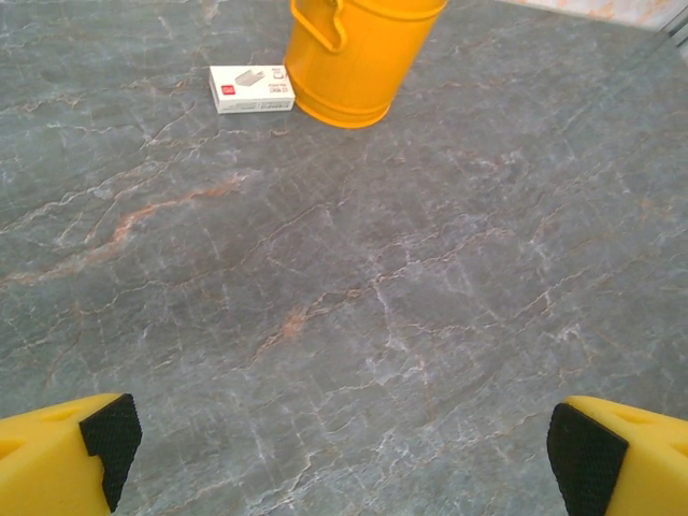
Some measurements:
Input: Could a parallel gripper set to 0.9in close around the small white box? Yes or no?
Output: no
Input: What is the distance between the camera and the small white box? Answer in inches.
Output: 11.5
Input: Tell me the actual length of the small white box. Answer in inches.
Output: 2.2
